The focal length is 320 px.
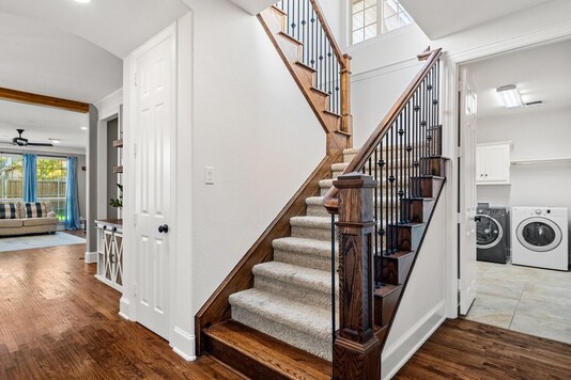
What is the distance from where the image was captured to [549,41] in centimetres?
256

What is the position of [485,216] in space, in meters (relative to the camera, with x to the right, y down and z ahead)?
(3.30, 0.44, 5.52)

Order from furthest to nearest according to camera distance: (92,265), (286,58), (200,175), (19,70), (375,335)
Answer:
(92,265) > (19,70) > (286,58) > (200,175) > (375,335)

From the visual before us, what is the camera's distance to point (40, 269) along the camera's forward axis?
4427 mm

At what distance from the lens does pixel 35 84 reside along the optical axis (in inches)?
160

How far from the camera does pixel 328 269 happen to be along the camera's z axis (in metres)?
2.39

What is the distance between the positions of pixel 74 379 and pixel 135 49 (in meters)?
2.54

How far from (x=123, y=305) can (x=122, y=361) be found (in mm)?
854

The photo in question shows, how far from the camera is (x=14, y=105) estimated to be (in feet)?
16.4

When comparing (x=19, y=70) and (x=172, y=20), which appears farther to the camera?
(x=19, y=70)

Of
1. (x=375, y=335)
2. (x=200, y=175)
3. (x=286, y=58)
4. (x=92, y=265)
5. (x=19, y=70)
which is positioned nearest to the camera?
(x=375, y=335)

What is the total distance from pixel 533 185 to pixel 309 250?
5274 mm

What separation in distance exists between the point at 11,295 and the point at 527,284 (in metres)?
6.05

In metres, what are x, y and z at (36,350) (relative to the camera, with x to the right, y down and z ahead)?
(-1.77, 1.14, 2.13)

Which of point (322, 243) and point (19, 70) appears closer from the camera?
point (322, 243)

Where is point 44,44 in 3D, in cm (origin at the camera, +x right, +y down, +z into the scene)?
(-237, -143, 300)

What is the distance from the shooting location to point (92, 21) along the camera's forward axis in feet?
7.57

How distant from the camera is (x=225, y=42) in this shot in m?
2.38

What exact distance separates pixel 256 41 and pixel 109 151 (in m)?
3.41

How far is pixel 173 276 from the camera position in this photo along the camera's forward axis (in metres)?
2.26

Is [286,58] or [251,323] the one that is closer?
[251,323]

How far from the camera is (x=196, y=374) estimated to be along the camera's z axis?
1.93m

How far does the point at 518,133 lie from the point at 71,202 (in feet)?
38.1
